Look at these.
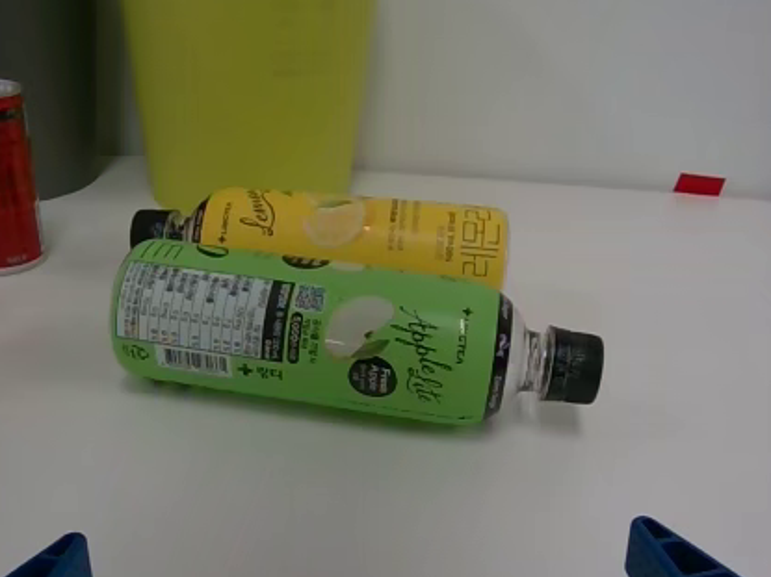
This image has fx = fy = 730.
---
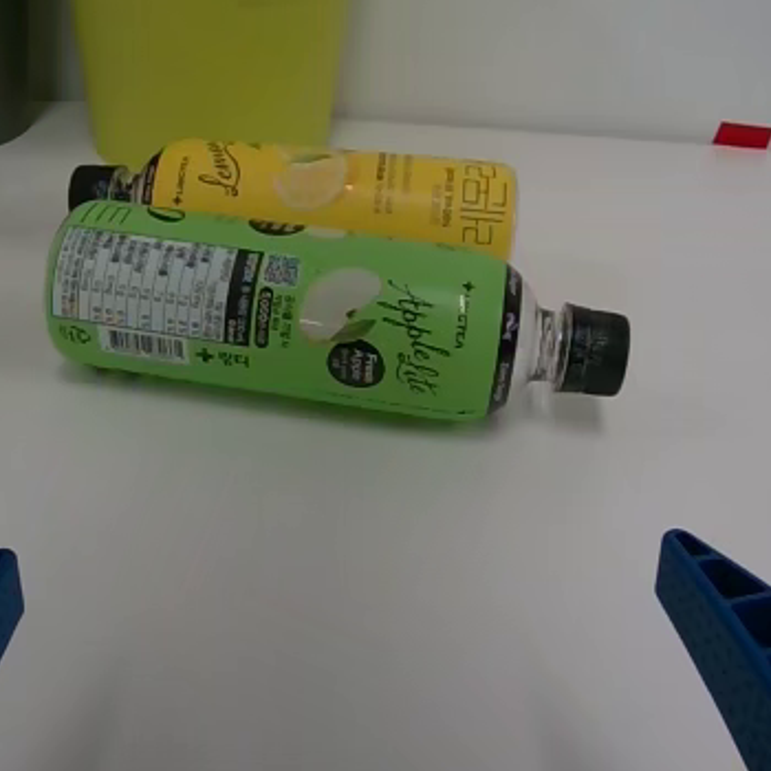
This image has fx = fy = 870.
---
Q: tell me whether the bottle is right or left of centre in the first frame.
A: left
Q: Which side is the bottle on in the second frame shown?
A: left
